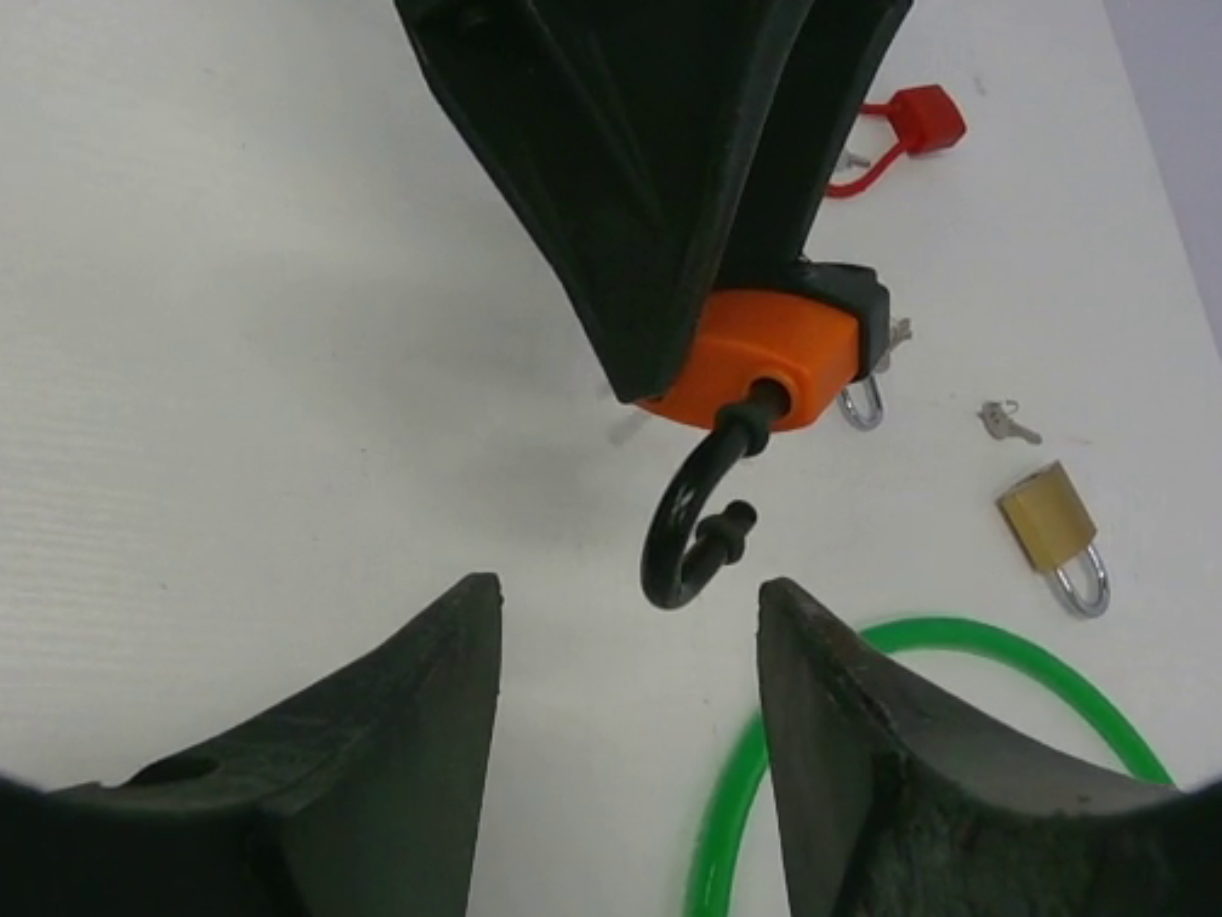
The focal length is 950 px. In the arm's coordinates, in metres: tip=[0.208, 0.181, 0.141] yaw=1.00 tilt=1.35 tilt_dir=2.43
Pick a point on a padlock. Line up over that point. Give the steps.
Padlock: at (1051, 522)
Where the gripper would land: (363, 733)
Offset right in the picture ≈ 0.299 m
Offset up in the picture ≈ 0.121 m
Picture right, in the arm's axes = (cos(yaw), sin(yaw)) = (cos(1.00), sin(1.00)) = (0.540, 0.841)
Picture up, in the arm's axes = (-sin(yaw), cos(yaw)) = (-0.841, 0.540)
Move = offset right · picture right + offset up · picture up = 0.299 · (0.540, 0.841) + 0.121 · (-0.841, 0.540) = (0.060, 0.317) m
Goal = tip + move = (0.208, 0.181) + (0.060, 0.317) = (0.268, 0.498) m
Length of the move = √(0.060² + 0.317²) = 0.323 m
Lined up before the move (within 0.02 m)? 0.323 ≥ 0.02, so no
